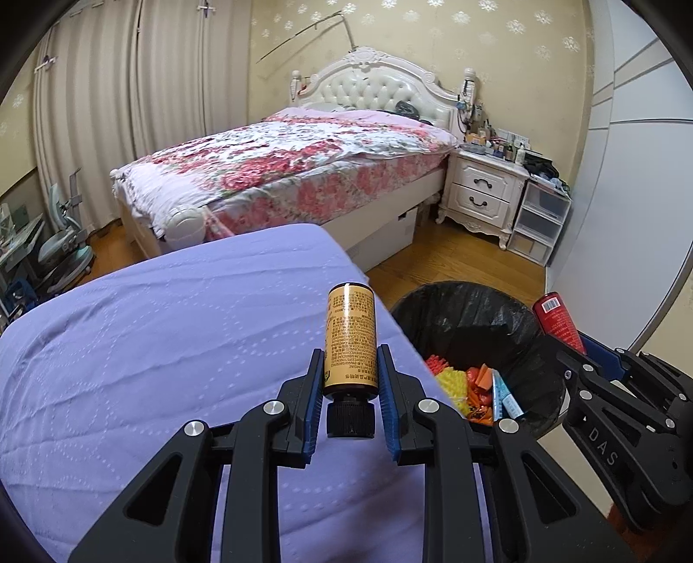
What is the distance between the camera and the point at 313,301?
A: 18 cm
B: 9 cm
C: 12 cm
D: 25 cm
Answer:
D: 25 cm
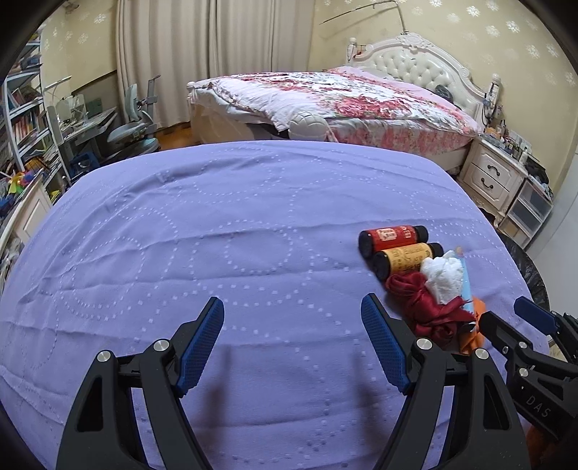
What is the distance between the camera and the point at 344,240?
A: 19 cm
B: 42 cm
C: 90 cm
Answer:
A: 19 cm
